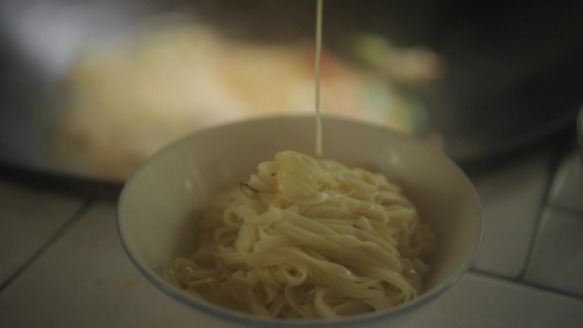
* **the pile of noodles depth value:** 40cm
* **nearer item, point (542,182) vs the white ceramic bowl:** the white ceramic bowl
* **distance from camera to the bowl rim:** 35cm
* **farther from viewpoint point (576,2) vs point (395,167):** point (576,2)
